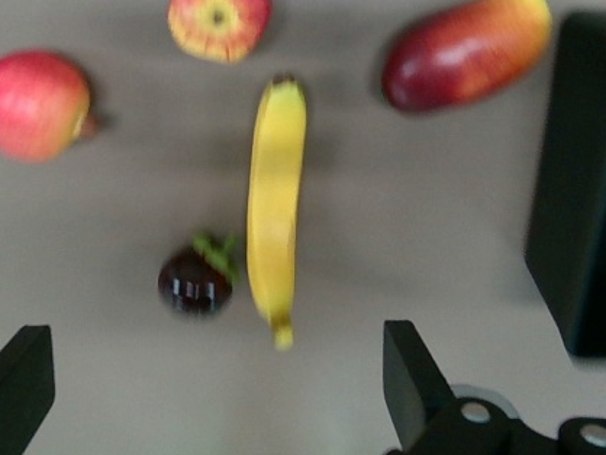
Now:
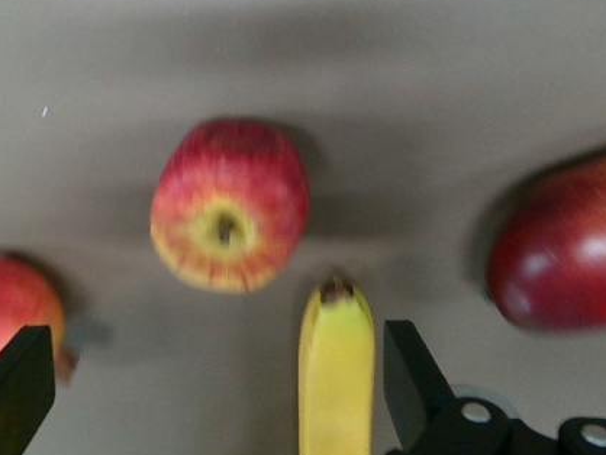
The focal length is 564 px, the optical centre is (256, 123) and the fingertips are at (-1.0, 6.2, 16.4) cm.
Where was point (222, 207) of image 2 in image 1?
[218, 0]
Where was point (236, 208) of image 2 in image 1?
[227, 0]
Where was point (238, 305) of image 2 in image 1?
[214, 101]
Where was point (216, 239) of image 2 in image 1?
[212, 21]
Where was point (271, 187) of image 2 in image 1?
out of view
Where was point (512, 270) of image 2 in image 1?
[396, 72]
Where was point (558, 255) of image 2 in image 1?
[424, 58]
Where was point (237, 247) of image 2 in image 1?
[225, 27]
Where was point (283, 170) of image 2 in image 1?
out of view
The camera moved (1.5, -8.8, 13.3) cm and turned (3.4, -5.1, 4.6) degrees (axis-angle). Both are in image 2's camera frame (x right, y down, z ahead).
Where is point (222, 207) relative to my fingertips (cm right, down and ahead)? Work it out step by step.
In image 1: (218, 0)
Lens distortion: small
Corrected for the turn = (218, 0) rotated by (-3.4, 5.1, -4.6) degrees = (260, 36)
Shift in y = 36 - 207 = -171 px
Pixels from centre = 36 - 123 = -87 px
Depth = (focal length * move down - pixels from centre * move ahead) / shift = (564 * (-8.8) - (-87) * 13.3) / (-171) = (-4963.2 - (-1157.1)) / (-171) = -3806.1 / (-171) = 22.3 cm
Right of the camera = (x - centre x) * depth / focal length = (222 - 256) * 22.3 / 564 = -1.3 cm
Down from the camera = (y - centre y) * depth / focal length = (207 - 123) * 22.3 / 564 = 3.3 cm
Offset = (right, down, depth) - fingertips = (-1.3, 3.3, 22.3) - (-1.0, 6.2, 16.4) = (-0.3, -2.9, 5.9) cm
If I closed now, would that point be between the fingertips? no
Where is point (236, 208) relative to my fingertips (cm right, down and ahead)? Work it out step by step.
In image 1: (227, 0)
Lens distortion: small
Corrected for the turn = (227, 0) rotated by (-3.4, 5.1, -4.6) degrees = (269, 35)
Shift in y = 35 - 208 = -173 px
Pixels from centre = 35 - 123 = -88 px
Depth = (focal length * move down - pixels from centre * move ahead) / shift = (564 * (-8.8) - (-88) * 13.3) / (-173) = (-4963.2 - (-1170.4)) / (-173) = -3792.8 / (-173) = 21.9 cm
Right of the camera = (x - centre x) * depth / focal length = (236 - 256) * 21.9 / 564 = -0.8 cm
Down from the camera = (y - centre y) * depth / focal length = (208 - 123) * 21.9 / 564 = 3.3 cm
Offset = (right, down, depth) - fingertips = (-0.8, 3.3, 21.9) - (-1.0, 6.2, 16.4) = (0.2, -2.9, 5.5) cm
If I closed now, would that point be between the fingertips? no
